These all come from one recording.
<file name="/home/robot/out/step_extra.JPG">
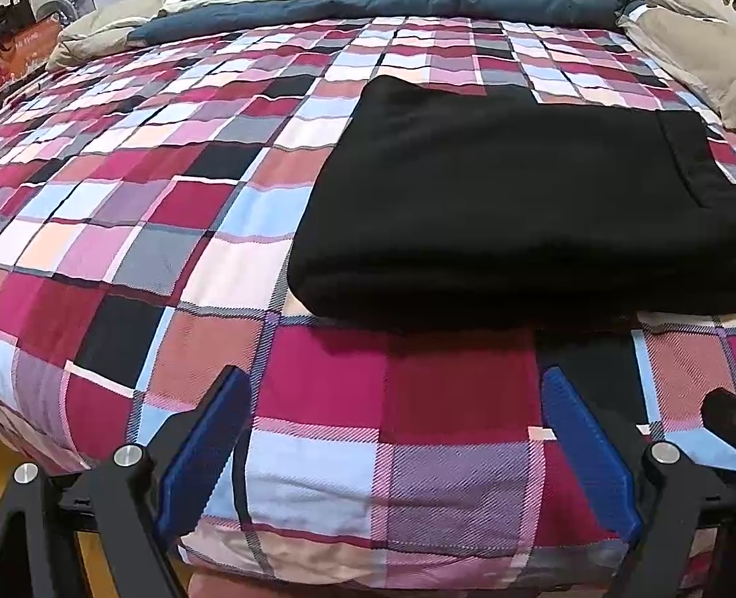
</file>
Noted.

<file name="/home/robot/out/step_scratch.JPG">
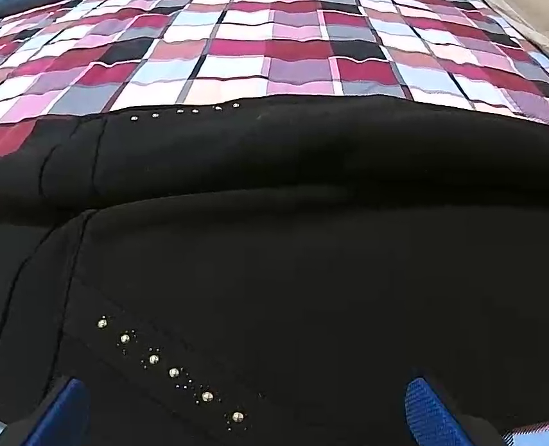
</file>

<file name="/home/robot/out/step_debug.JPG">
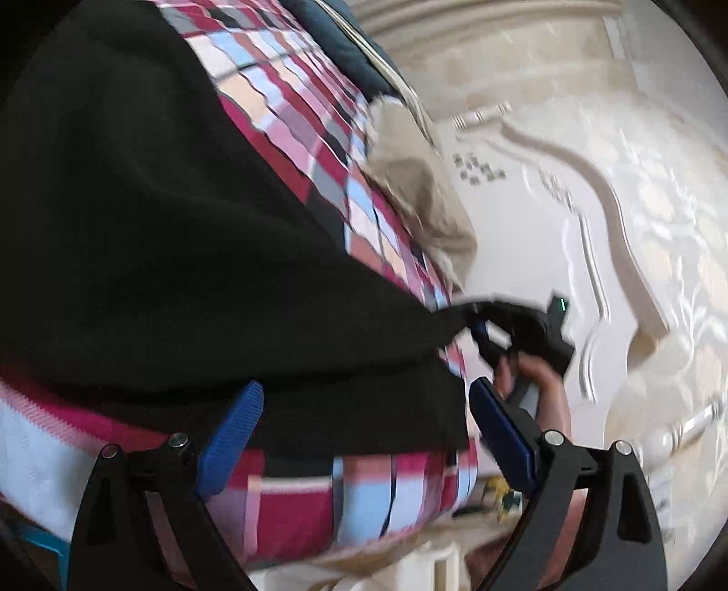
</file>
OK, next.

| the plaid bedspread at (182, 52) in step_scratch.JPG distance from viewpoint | 40.5 centimetres |
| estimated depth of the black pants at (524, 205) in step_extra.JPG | 19.3 centimetres |
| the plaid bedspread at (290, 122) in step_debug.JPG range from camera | 25.3 centimetres |
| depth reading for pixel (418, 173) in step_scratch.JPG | 21.6 centimetres |
